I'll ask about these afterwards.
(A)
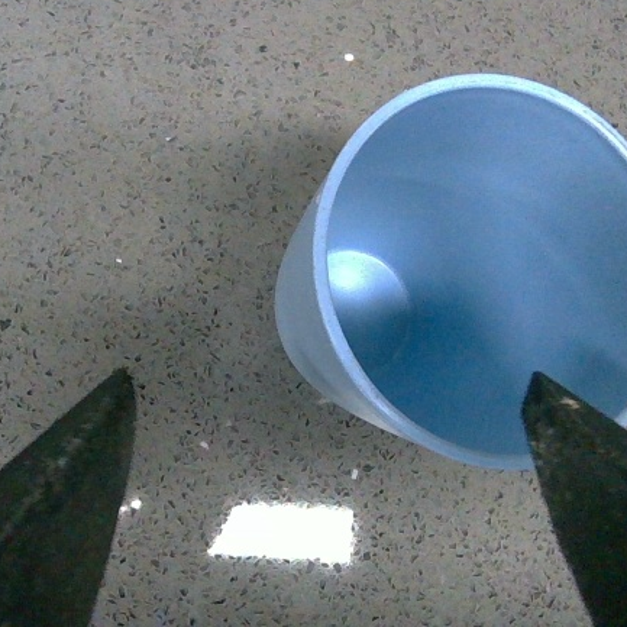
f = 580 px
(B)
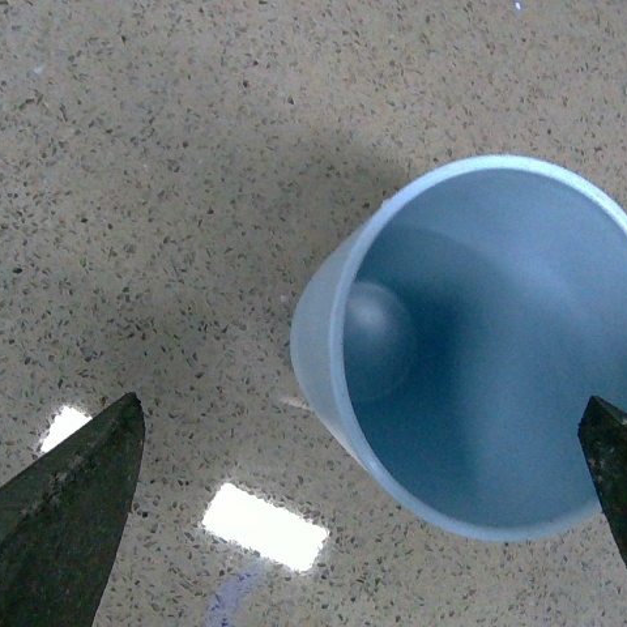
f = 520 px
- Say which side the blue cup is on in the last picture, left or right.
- Right.
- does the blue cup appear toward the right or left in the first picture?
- Right.
